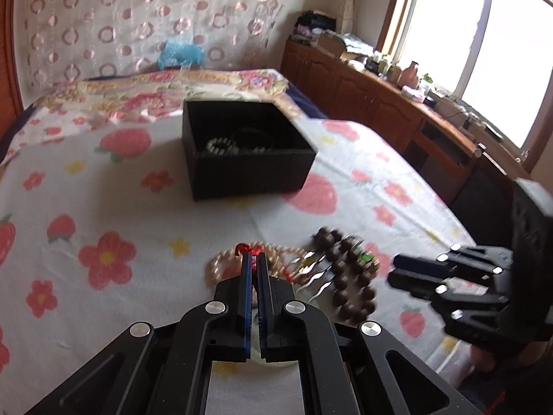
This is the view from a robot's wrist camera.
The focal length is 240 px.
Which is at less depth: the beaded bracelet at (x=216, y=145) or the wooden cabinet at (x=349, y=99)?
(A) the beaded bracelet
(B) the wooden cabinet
(A) the beaded bracelet
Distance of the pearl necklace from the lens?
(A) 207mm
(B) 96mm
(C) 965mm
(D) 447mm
(A) 207mm
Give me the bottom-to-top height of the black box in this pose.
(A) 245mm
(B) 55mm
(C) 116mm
(B) 55mm
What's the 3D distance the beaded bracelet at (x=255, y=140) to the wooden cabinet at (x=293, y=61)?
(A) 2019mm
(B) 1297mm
(A) 2019mm
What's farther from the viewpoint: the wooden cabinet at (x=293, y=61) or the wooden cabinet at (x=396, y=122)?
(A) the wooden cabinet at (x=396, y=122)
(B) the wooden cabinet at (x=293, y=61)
(B) the wooden cabinet at (x=293, y=61)
